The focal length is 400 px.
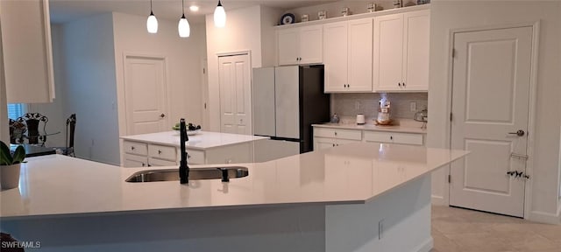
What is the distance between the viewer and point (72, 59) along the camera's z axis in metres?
7.19

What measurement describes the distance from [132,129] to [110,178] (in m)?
4.63

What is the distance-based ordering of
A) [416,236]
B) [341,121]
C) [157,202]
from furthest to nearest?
[341,121] > [416,236] > [157,202]

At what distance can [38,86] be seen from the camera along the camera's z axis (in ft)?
7.00

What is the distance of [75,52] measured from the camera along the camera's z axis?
708 cm

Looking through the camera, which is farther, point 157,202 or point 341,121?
point 341,121

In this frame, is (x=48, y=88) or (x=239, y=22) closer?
(x=48, y=88)

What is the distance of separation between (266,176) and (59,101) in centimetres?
675

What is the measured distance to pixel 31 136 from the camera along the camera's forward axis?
5.66 m

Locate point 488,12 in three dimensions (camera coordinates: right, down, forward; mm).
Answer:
(2021, -1102, 3896)

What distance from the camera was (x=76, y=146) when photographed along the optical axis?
24.0 feet

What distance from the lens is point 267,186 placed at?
198 centimetres

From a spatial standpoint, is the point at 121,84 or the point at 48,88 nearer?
the point at 48,88

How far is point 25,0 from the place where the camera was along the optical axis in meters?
2.08

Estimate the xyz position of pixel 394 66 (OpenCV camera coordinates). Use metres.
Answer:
(1.36, -0.70, 4.77)

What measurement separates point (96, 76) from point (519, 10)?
238 inches

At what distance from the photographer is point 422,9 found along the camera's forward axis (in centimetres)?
448

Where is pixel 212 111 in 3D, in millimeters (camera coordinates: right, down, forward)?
(-1103, -235, 6520)

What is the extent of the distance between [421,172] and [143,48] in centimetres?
553

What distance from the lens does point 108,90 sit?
21.3 feet

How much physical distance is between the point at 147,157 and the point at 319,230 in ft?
9.07

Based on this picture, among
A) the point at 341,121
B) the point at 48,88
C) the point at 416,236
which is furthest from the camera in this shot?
the point at 341,121

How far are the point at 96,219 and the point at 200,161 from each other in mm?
1793
